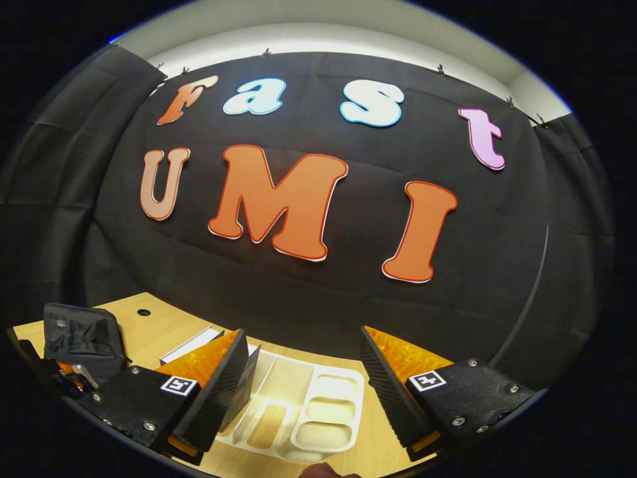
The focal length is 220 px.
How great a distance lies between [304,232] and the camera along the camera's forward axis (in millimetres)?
499

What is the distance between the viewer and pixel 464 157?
1.386 ft

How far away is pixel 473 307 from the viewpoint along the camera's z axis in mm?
462

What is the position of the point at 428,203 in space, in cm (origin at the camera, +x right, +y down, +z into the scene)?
(25.8, -9.5, 44.8)

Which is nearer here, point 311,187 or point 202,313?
point 311,187

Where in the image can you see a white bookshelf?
(328, 411)

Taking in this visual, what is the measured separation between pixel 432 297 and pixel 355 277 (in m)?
0.22

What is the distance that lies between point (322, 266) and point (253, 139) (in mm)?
415

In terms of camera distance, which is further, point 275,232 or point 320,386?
point 275,232

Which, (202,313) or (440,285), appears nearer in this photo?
(440,285)

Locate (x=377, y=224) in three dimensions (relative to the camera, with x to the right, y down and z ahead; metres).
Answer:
(0.136, -0.039, 0.473)

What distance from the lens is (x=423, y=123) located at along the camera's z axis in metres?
0.43

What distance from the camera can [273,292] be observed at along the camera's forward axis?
553mm

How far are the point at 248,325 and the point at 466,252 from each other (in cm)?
67.3

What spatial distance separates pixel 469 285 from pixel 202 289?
31.37 inches

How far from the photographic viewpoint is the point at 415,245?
46.7 centimetres

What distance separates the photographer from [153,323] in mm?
484

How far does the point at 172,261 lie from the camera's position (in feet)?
1.98
